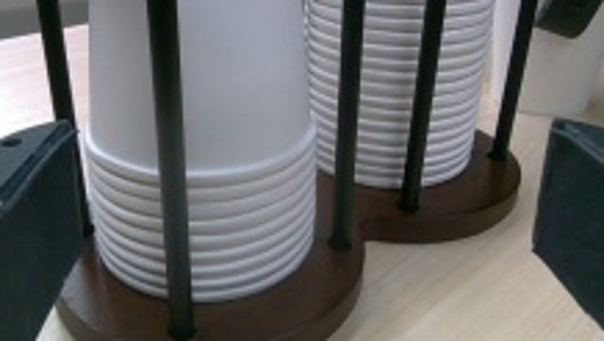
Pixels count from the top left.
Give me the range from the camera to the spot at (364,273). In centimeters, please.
21.8 centimeters

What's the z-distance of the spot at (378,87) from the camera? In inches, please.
9.0 inches

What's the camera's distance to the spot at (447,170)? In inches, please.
9.9 inches

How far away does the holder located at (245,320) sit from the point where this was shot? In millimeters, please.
177 millimeters

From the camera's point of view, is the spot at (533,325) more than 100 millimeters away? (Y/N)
Y

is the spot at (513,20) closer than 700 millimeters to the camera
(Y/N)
Y

